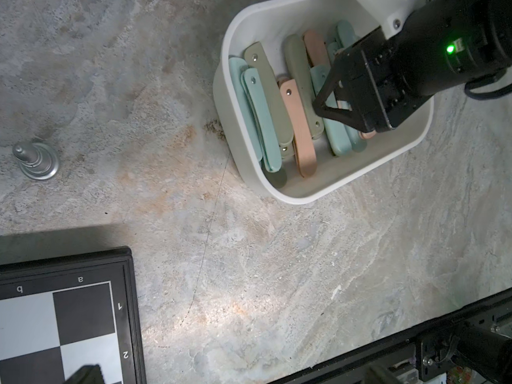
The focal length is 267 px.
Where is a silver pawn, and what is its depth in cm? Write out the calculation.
Pixel: (37, 163)
Opposite edges: (20, 167), (55, 150)
Apparent size = √((55 - 20)² + (167 - 150)²) = 39 px
Real size ≈ 3.1 cm
Depth = focal length × real size / apparent size = 267 × 3.1 / 39 = 21.2 cm
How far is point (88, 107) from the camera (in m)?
0.23
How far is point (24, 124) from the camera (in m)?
0.22
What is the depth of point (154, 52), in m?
0.25
